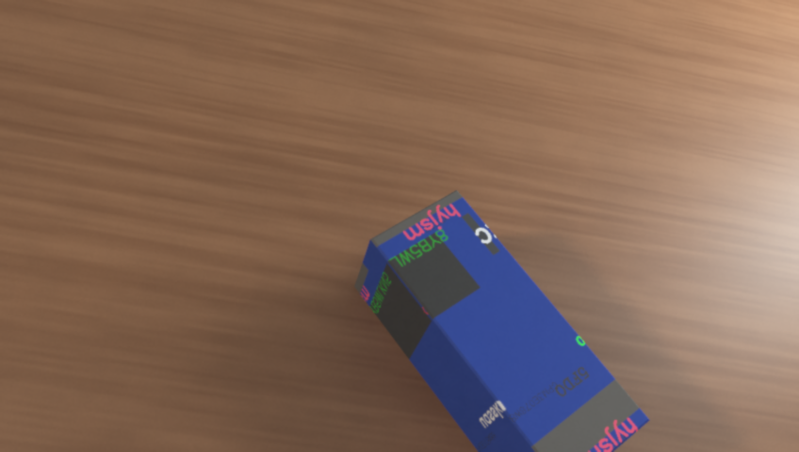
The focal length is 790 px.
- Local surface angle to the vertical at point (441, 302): 90 degrees
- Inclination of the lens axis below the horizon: 58 degrees
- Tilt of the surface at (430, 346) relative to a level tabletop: 90 degrees
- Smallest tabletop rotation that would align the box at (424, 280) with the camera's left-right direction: 53 degrees
